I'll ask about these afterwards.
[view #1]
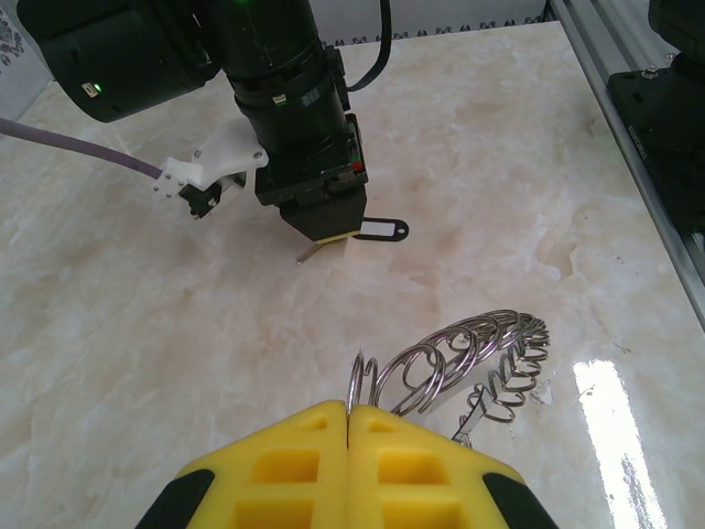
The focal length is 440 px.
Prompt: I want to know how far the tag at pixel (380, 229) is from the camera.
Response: About 14 inches.

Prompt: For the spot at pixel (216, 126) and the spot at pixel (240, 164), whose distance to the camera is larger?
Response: The spot at pixel (216, 126) is deeper.

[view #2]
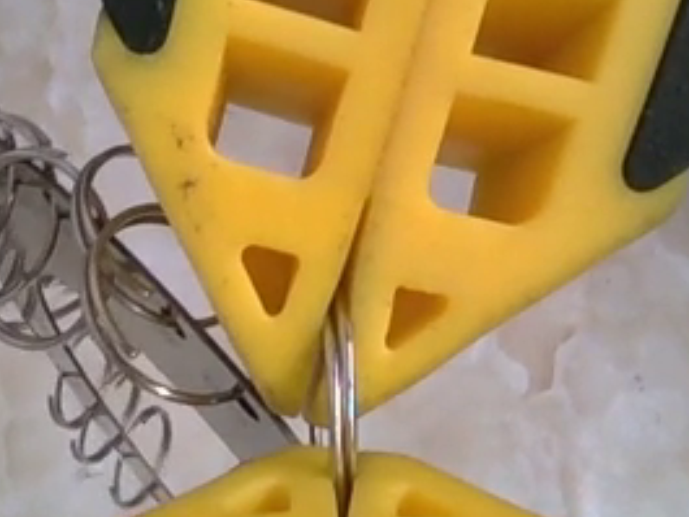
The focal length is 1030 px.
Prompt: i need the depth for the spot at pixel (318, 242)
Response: Estimated at 3 inches.

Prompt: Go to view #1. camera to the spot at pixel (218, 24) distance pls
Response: Close to 8 inches.

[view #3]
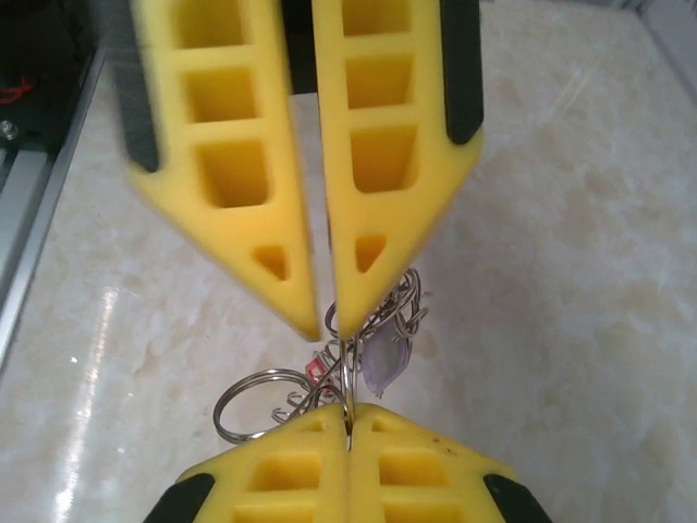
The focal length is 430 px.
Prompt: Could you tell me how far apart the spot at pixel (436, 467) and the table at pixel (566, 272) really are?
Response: Around 14 inches, point to point.

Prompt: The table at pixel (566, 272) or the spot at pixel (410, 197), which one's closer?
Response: The spot at pixel (410, 197), by the look of it.

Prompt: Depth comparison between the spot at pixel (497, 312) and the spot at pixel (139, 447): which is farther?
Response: The spot at pixel (497, 312) lies farther out.

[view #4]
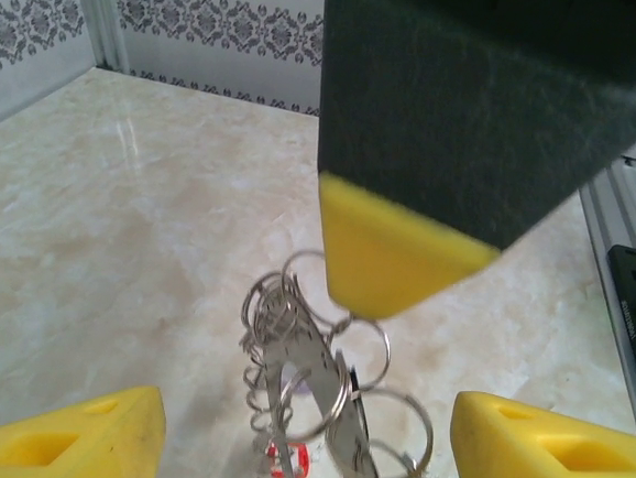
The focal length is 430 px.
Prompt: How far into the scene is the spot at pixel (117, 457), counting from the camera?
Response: About 3 inches from the camera.

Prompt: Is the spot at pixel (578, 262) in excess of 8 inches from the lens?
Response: Yes.

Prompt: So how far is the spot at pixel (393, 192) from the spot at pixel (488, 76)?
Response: Straight line: 1 inch.

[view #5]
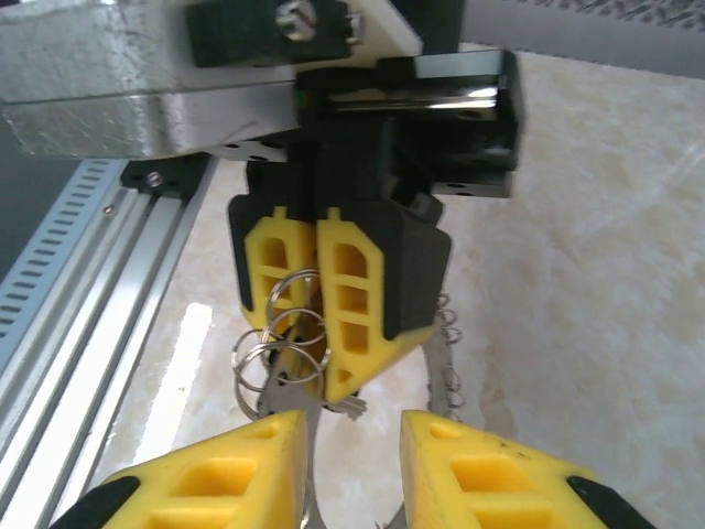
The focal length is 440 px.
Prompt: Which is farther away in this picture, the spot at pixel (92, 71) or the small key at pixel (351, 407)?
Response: The farther one is the small key at pixel (351, 407).

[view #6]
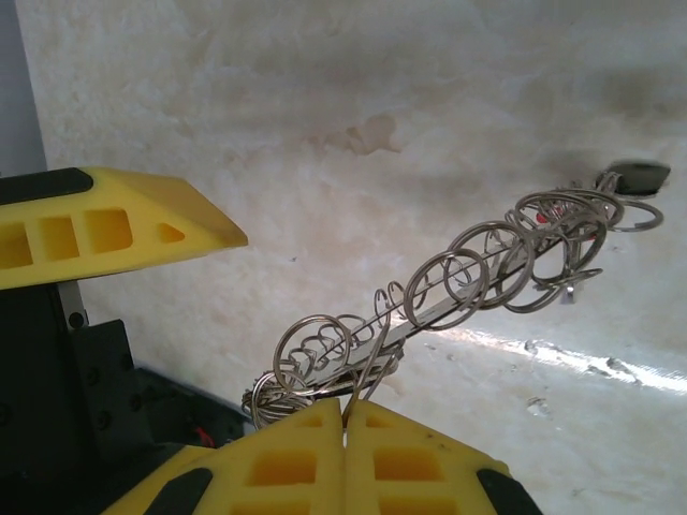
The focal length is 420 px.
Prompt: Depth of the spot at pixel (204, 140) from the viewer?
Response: 15 inches or so.

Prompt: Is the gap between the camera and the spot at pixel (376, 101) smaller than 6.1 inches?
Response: No.

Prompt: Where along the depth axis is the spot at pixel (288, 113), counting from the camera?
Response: About 13 inches from the camera.

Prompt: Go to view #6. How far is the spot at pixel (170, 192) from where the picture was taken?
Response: Somewhere near 4 inches.

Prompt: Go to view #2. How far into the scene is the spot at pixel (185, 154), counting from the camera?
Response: Its depth is about 3 inches.

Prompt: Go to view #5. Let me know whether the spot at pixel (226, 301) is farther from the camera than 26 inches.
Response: No.

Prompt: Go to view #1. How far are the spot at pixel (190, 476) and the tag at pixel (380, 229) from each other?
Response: About 12 inches apart.

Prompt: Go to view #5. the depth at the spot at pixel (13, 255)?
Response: Depth: 14 inches.

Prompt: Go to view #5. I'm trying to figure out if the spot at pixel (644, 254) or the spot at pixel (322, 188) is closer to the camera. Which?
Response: That would be the spot at pixel (322, 188).

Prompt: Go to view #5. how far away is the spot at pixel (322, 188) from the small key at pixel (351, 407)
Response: Close to 3 inches.

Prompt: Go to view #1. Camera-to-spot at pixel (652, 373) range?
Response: 10 inches from the camera.

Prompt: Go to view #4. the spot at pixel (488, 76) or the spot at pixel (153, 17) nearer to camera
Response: The spot at pixel (488, 76) sits closer.

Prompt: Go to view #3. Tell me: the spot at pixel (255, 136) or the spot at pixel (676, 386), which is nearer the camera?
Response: The spot at pixel (255, 136), by the look of it.

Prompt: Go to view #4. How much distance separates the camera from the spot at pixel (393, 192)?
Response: Approximately 3 inches.

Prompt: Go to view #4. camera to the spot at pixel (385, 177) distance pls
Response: Depth: 3 inches.

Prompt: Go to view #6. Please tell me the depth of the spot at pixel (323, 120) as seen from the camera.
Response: About 12 inches from the camera.

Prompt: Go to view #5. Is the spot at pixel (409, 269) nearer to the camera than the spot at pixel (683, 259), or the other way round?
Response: The spot at pixel (409, 269) is closer to the camera.

